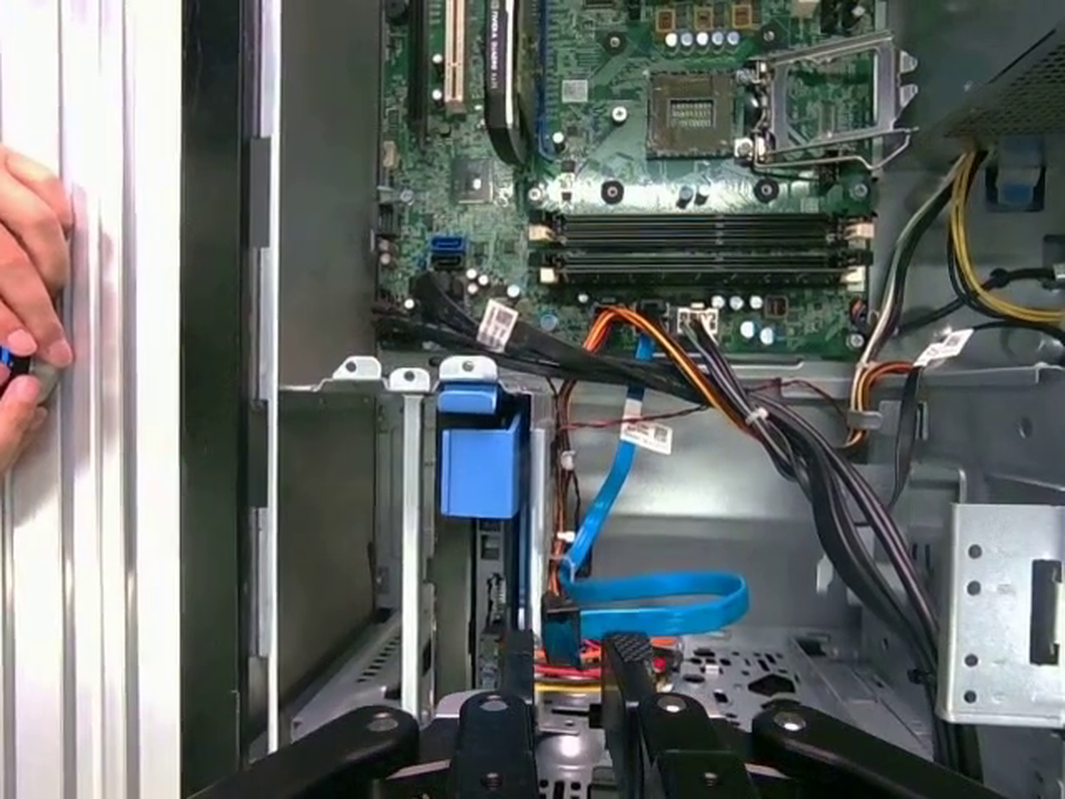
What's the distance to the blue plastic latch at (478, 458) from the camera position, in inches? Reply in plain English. The estimated depth of the blue plastic latch at (478, 458) from the camera is 8 in.
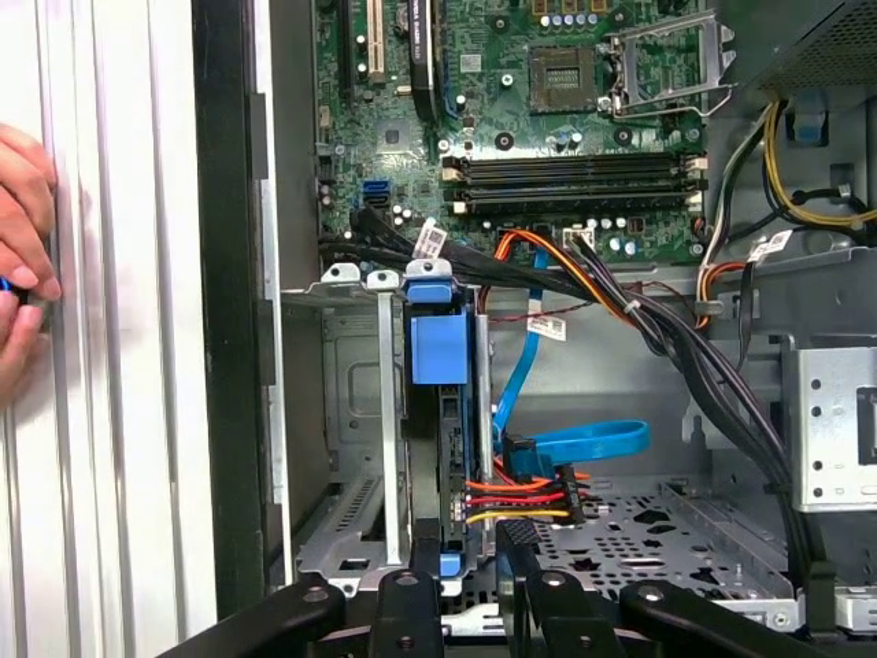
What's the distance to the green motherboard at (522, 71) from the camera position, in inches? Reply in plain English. The estimated depth of the green motherboard at (522, 71) from the camera is 14 in.
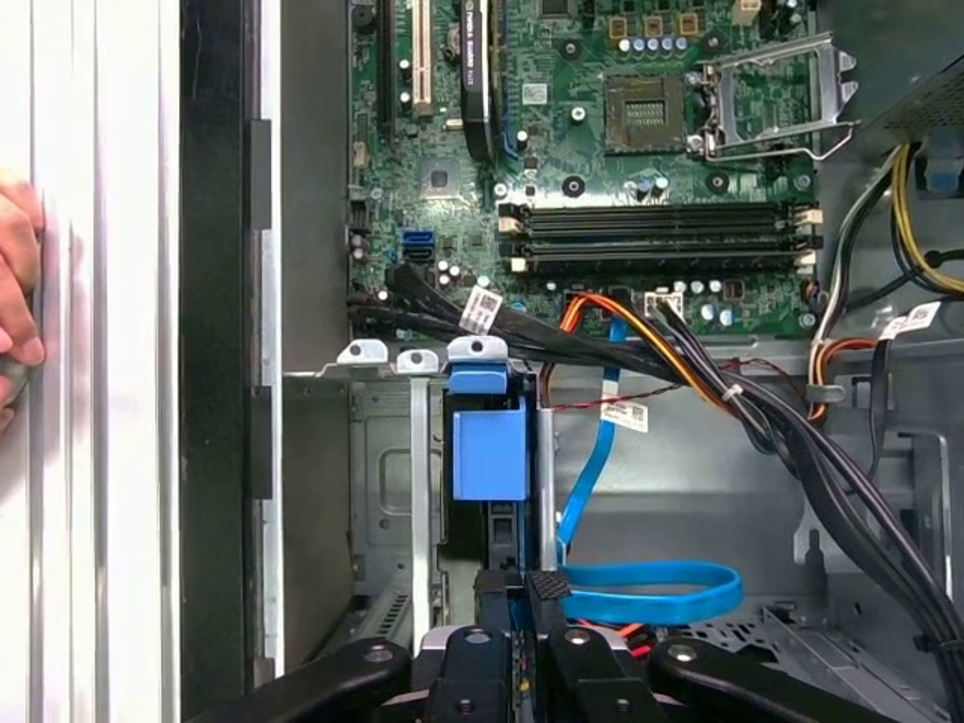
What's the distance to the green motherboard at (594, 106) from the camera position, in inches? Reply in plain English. The estimated depth of the green motherboard at (594, 106) from the camera is 13 in.
